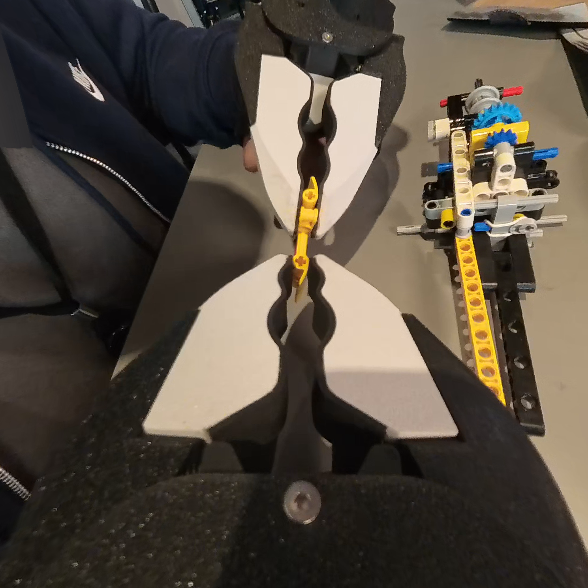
Find the depth of the partly built model at (491, 184). Reply in plain English.
Answer:
15.2 cm or so.
Find the depth of point (548, 402). Reply in plain English.
Answer:
13.5 cm or so.
Find the depth of point (310, 292). Reply in plain English.
Answer:
12.7 cm or so.
Find the depth of the long yellow beam at (477, 315). Reply in plain English.
Answer:
14.2 cm or so.
Find the depth of point (93, 290). Reply in plain English.
Answer:
23.8 cm or so.
